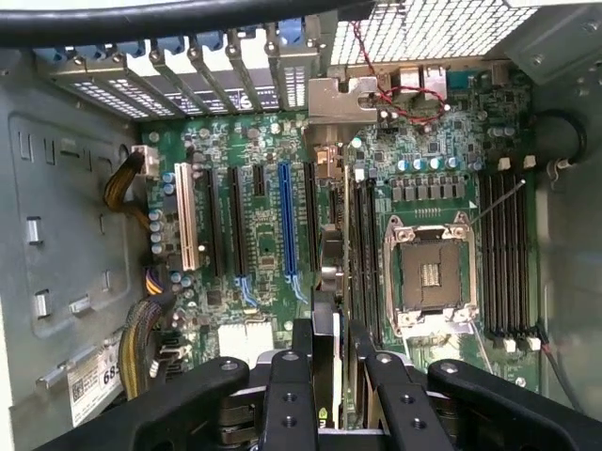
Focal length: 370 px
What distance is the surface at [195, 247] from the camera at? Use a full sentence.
The surface at [195, 247] is at a depth of 11.8 in.

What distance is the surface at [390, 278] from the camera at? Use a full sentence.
The surface at [390, 278] is at a depth of 12.1 in.

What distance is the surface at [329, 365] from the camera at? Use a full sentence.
The surface at [329, 365] is at a depth of 5.3 in.

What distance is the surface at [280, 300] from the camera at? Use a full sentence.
The surface at [280, 300] is at a depth of 12.2 in.

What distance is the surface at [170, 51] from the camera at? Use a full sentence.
The surface at [170, 51] is at a depth of 7.3 in.

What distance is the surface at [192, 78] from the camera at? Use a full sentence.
The surface at [192, 78] is at a depth of 8.6 in.

